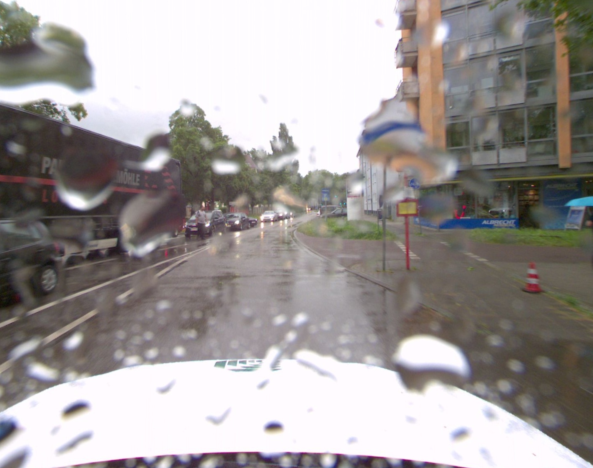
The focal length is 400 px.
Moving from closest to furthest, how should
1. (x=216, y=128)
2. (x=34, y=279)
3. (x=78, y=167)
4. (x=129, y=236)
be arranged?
(x=34, y=279), (x=78, y=167), (x=129, y=236), (x=216, y=128)

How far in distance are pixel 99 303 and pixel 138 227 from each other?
9373 millimetres

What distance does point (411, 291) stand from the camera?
7.79 meters

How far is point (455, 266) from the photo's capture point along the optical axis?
435 inches

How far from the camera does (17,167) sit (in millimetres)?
8558

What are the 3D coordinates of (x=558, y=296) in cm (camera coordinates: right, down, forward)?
(421, 99, 743)

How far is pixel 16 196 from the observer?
28.7 ft

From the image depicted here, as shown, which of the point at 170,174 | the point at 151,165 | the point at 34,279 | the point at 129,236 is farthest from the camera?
the point at 170,174

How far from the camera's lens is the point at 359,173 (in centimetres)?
1002

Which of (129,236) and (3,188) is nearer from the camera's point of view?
(3,188)

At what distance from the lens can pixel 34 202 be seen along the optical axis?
9226mm

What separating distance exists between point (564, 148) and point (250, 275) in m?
17.4

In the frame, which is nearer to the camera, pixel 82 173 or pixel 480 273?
pixel 480 273

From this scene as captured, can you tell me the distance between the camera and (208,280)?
851 centimetres

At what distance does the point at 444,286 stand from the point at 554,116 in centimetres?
1695

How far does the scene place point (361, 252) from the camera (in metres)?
9.98

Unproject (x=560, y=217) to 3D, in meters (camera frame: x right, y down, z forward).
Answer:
(12.38, -0.83, 21.41)

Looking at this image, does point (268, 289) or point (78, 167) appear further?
point (78, 167)

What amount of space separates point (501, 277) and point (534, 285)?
1553 millimetres

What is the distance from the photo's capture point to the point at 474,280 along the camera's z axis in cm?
902

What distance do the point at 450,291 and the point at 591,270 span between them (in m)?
4.47

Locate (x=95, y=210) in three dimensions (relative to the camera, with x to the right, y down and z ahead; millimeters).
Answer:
(-6478, -715, 12116)

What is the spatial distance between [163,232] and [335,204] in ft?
32.3
